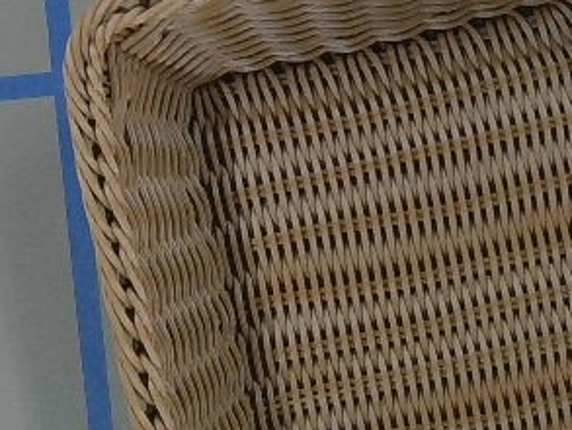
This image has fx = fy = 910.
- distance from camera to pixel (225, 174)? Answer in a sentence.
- From where the picture was taken, pixel (225, 174) is about 37.4 cm away.
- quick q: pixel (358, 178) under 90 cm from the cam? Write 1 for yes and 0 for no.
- 1
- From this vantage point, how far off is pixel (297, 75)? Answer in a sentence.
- Pixel (297, 75) lies at roughly 37.2 cm from the camera.
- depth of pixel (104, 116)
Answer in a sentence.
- Pixel (104, 116) is at a depth of 31.6 cm.
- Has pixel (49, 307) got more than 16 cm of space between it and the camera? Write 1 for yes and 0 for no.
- 1
